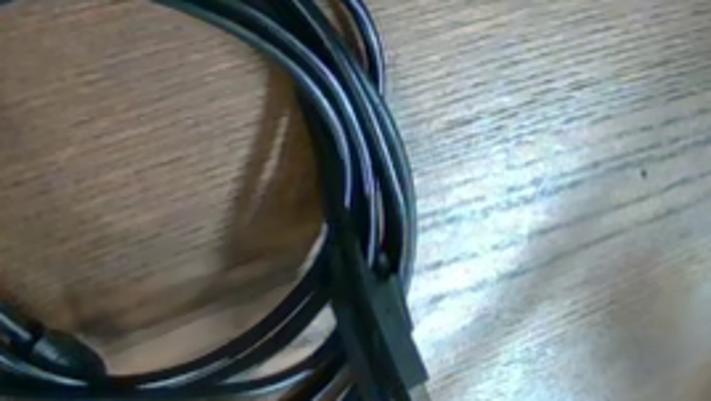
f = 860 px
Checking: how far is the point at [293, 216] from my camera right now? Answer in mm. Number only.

194

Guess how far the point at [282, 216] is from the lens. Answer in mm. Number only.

193

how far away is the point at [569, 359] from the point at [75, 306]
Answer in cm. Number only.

14.2

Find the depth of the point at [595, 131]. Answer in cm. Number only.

22.4

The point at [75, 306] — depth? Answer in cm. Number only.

18.1

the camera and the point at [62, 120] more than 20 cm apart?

nope

